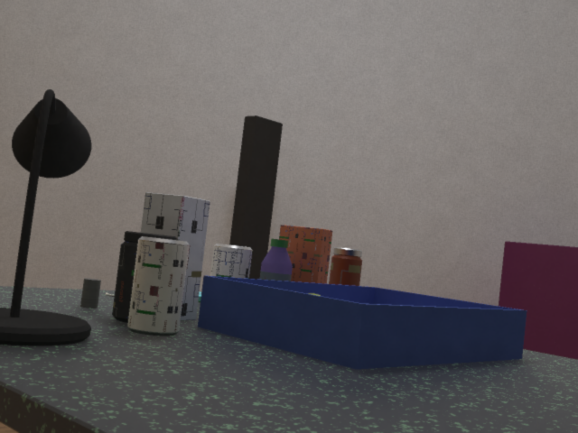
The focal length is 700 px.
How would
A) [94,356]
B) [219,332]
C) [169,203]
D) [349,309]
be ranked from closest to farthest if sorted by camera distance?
[94,356] → [349,309] → [219,332] → [169,203]

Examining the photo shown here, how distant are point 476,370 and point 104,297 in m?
0.697

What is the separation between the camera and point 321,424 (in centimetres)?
53.0

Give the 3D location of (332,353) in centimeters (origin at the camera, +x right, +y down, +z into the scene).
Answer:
(5.2, 16.2, 82.9)

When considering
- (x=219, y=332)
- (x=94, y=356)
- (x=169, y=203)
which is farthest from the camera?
(x=169, y=203)

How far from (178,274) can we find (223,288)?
10.5 centimetres

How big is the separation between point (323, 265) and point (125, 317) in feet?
1.278

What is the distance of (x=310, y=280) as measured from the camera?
1219 mm

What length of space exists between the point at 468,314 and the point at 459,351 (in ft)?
0.172

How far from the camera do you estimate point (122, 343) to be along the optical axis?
0.797 metres

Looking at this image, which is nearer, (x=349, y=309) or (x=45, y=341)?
(x=45, y=341)

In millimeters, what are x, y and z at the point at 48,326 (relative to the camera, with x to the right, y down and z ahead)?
(-255, 116, 742)

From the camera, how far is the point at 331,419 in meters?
0.551

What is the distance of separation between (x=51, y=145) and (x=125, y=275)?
202mm

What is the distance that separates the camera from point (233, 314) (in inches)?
37.93

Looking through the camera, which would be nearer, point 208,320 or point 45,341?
point 45,341

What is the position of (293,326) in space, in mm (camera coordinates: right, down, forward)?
(5, 138, 881)

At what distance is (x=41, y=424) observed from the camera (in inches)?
19.56

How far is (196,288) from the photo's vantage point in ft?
3.595

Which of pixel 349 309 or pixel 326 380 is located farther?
pixel 349 309

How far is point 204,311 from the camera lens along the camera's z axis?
1.009m

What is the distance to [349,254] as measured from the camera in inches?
53.12

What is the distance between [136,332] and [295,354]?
20.4 centimetres
